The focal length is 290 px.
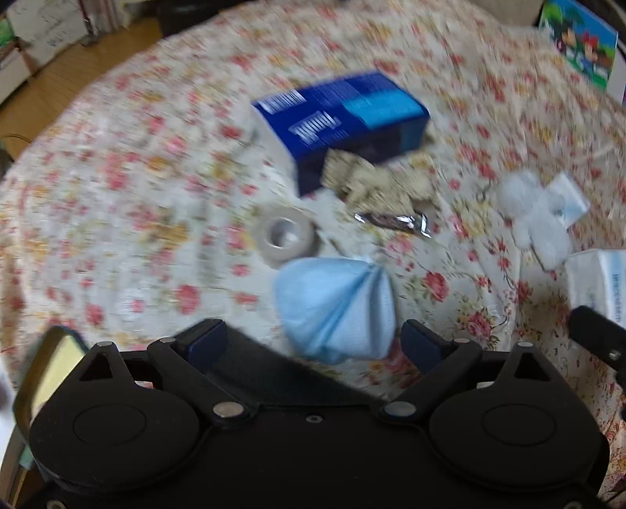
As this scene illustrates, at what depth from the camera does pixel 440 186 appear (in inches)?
10.83

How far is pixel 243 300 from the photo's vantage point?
0.227 m

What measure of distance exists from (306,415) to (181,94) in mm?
395

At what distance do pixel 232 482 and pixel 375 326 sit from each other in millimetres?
156

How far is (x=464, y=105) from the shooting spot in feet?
1.139

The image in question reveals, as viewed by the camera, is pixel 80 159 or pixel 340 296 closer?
pixel 340 296

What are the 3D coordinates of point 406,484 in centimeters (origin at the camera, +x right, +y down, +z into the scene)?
(1.7, 4.2, 3.9)

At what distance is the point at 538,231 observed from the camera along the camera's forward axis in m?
0.231

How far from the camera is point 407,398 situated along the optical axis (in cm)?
6.5

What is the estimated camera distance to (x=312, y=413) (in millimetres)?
63

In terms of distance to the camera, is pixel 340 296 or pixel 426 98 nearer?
pixel 340 296

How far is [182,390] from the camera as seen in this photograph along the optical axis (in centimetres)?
6.6

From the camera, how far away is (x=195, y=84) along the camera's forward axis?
32.7 cm

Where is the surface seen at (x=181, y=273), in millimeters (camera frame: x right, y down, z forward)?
(-115, 16, 232)

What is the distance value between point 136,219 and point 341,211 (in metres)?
0.199

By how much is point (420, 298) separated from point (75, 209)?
38.2cm

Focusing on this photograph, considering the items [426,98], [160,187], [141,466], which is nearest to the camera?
[141,466]

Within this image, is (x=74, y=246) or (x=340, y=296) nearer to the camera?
(x=340, y=296)

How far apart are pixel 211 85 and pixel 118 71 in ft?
0.832

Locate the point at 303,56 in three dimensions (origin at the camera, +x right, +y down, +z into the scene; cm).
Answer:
(-1.8, -30.0, 36.7)

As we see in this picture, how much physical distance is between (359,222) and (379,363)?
12.2cm

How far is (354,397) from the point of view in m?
0.194

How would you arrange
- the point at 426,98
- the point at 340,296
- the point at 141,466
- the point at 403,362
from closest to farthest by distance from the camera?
the point at 141,466
the point at 340,296
the point at 403,362
the point at 426,98
